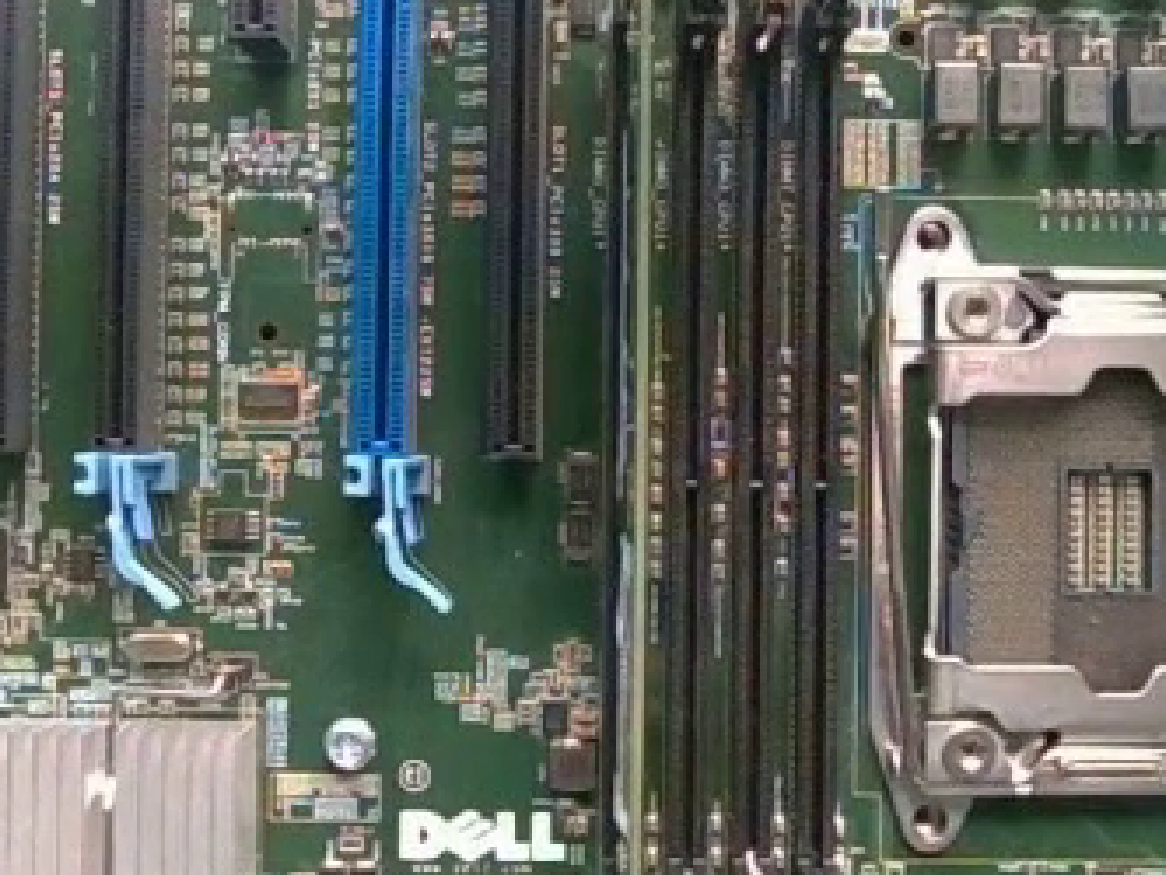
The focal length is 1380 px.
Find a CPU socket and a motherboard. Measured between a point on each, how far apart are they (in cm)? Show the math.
CPU socket: pixel (1115, 596), depth ≈ 22.2 cm
Motherboard: pixel (751, 281), depth ≈ 22.3 cm
Gap in the image plane ≈ 7.8 cm
Depth gap = 22.3 - 22.2 = 0.1 cm
Total distance = √(gap in the image plane² + depth gap²) = √(7.8² + 0.1²) = 7.8 cm
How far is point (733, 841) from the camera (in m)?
0.22
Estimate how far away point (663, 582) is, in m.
0.22
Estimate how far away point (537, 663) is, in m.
0.22
